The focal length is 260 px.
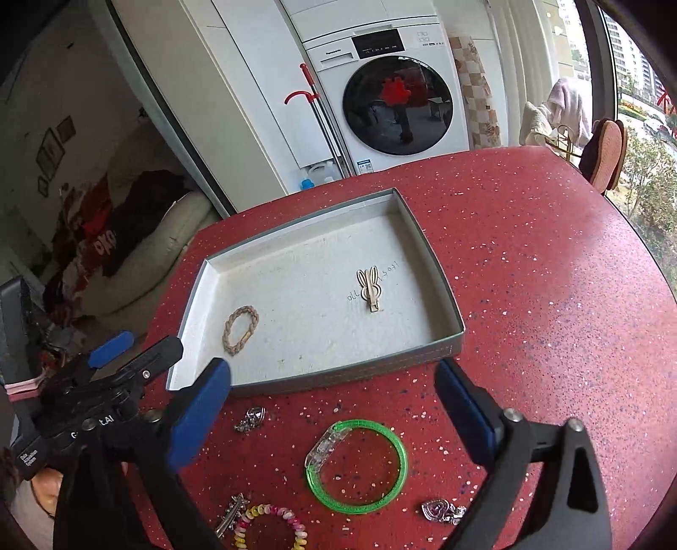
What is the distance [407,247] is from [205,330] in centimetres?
27.2

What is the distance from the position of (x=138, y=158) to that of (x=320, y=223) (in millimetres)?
1538

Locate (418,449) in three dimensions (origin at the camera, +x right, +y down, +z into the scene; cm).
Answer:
(6.3, 11.7, 15.5)

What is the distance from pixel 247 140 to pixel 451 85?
0.909 metres

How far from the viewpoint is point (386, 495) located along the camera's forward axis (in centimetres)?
13.9

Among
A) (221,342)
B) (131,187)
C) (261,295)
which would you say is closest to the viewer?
(221,342)

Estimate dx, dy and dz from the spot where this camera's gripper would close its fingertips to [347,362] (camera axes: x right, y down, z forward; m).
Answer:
(0.013, 0.027, 0.089)

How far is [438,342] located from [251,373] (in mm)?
180

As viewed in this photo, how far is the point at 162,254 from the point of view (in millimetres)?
832

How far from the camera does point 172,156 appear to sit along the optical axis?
1094mm

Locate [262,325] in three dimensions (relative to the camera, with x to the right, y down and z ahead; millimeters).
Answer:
(-76, 41, 279)

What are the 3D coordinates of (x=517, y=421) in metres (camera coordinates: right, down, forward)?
(0.061, 0.043, 0.060)

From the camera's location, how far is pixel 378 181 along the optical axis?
394 millimetres

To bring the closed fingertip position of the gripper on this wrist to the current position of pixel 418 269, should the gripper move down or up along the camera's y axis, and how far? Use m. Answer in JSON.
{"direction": "up", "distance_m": 0.056}

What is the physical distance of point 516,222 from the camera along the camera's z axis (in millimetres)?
243

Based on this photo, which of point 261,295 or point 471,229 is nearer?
point 471,229

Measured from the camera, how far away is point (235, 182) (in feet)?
3.219

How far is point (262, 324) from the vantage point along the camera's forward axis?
281 mm

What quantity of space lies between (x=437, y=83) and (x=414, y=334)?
116.7cm

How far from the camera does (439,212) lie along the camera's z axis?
298 mm

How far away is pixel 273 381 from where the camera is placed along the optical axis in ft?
0.635

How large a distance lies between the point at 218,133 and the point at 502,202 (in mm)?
964

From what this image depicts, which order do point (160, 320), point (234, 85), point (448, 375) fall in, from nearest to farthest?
point (448, 375)
point (160, 320)
point (234, 85)

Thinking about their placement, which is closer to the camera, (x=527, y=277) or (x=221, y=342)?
(x=527, y=277)

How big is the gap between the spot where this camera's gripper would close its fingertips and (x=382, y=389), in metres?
0.089

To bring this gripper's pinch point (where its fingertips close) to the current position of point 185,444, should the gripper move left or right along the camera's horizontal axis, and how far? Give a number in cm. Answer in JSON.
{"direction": "left", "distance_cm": 4.9}

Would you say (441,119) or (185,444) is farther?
(441,119)
